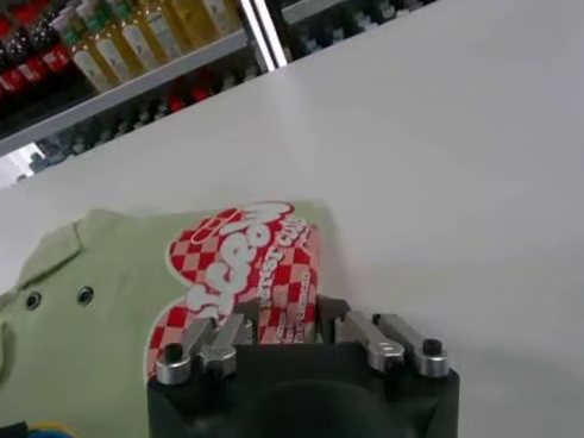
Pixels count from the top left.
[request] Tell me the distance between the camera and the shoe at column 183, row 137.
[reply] No shoe in this image.
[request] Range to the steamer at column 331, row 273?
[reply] Not found.
[request] distance between the shirt at column 74, row 345 and the spot at column 336, row 188?
[reply] ~22.9 cm.
[request] Is the spot at column 426, row 36 more distant from the camera than 20 cm?
[reply] Yes.
